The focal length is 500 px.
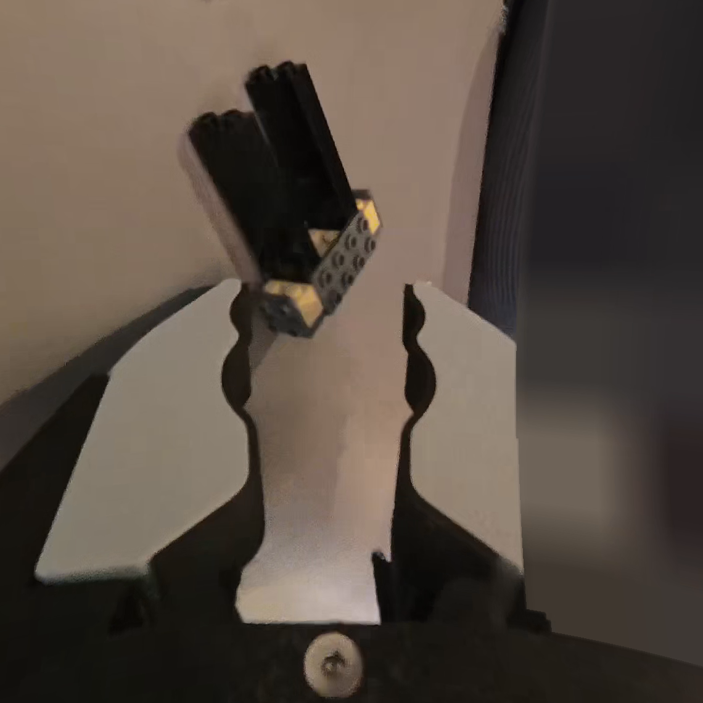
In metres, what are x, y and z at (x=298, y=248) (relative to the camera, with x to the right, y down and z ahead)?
(-0.016, -0.031, 0.142)

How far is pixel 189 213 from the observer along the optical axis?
0.12m

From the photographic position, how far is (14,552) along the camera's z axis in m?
0.06

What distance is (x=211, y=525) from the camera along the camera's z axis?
0.07m

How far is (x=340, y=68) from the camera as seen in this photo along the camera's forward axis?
0.16 metres

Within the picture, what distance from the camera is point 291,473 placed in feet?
0.65

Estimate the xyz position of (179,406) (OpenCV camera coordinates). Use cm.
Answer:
(-3.0, 0.9, 8.6)

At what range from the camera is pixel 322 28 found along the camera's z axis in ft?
0.48

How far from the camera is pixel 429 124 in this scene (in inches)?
8.85

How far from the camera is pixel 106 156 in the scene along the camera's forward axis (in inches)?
3.97

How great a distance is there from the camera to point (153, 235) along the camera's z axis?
0.12 metres

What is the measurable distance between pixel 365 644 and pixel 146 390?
57mm

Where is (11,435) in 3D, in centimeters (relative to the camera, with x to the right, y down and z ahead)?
(-7.0, 1.7, 10.0)
